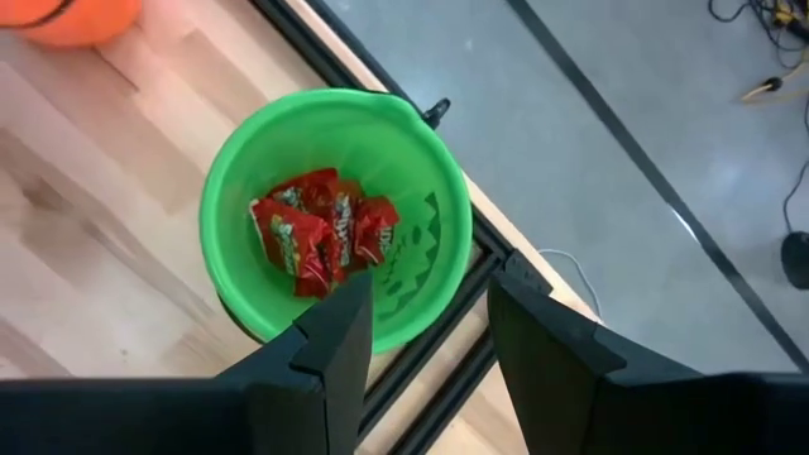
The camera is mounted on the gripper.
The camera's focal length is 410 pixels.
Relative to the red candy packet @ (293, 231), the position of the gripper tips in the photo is lower.
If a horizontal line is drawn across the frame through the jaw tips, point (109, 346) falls below it.
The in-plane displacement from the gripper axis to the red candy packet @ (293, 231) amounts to 90 mm left and 56 mm down.
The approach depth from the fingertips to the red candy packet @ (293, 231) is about 186 mm.
